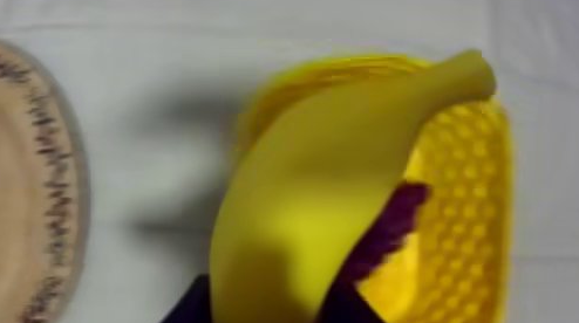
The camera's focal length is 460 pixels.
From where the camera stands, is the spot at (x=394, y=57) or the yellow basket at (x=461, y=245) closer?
spot at (x=394, y=57)
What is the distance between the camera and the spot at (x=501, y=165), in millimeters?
287
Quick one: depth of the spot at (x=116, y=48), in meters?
0.351
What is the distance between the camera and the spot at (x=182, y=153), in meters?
0.351
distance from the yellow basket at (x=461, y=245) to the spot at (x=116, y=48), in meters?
0.316
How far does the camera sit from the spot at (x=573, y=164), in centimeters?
39.3
